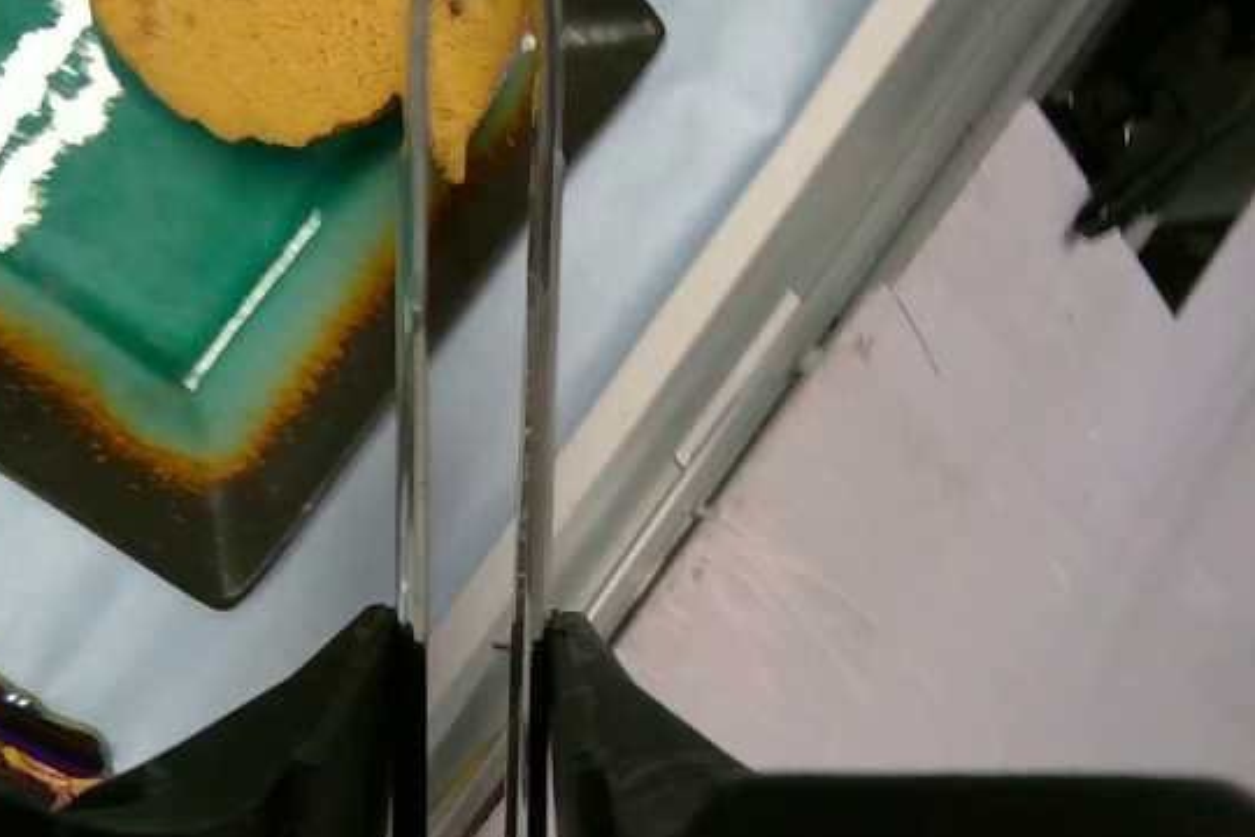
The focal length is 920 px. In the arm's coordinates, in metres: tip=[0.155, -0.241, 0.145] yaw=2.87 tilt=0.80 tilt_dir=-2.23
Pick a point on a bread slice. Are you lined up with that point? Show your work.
Bread slice: pixel (275, 52)
Where the gripper would land if it went straight down: (331, 518)
Error right in the image ≈ -0.018 m
Error up in the image ≈ 0.116 m
Image right, in the arm's axes = (cos(yaw), sin(yaw)) = (cos(2.87), sin(2.87)) = (-0.963, 0.268)
Image up, in the arm's axes = (-sin(yaw), cos(yaw)) = (-0.268, -0.963)
Move = error right × image right + error up × image up = -0.018 × (-0.963, 0.268) + 0.116 × (-0.268, -0.963) = (-0.014, -0.117) m
New position = tip + move = (0.155, -0.241) + (-0.014, -0.117) = (0.141, -0.358) m
Distance to move = √((-0.014)² + (-0.117)²) = 0.118 m
Lined up (within 0.02 m)? 0.118 ≥ 0.02, so no
